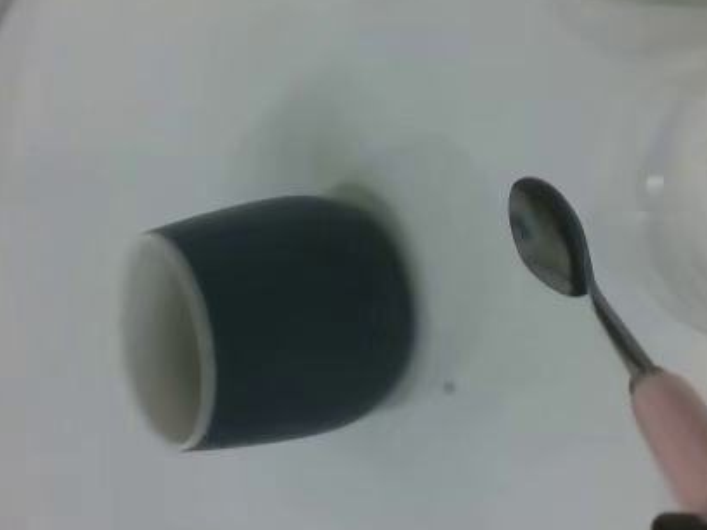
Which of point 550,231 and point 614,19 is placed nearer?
point 550,231

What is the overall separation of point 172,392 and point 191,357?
0.58 inches

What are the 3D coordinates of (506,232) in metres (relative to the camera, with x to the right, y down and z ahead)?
(0.051, -0.011, 0.351)

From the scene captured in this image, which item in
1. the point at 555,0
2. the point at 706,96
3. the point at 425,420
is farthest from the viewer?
the point at 425,420

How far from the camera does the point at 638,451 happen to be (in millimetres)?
316

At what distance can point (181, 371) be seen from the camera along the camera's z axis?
1.302ft

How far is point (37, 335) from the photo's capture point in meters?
0.753

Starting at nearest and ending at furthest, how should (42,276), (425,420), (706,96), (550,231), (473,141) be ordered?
(550,231) → (706,96) → (473,141) → (425,420) → (42,276)

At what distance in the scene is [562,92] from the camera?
0.325 meters

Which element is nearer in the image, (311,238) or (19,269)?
(311,238)

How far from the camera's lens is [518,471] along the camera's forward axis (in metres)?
0.360

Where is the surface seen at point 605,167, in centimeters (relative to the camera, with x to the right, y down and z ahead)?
(7.4, -2.9, 31.4)

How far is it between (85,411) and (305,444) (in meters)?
0.273

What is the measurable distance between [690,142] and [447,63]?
0.102 metres

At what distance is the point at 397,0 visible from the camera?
384 mm

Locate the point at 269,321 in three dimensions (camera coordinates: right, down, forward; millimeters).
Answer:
(-28, 19, 351)

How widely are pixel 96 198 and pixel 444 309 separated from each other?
31.7 centimetres

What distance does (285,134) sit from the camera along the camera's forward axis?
0.452 metres

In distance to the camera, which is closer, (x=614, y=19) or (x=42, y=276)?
(x=614, y=19)

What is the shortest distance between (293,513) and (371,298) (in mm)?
158

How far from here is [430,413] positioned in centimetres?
39.5

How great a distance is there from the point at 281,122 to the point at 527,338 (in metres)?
0.162

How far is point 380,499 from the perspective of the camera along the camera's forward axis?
1.409 ft
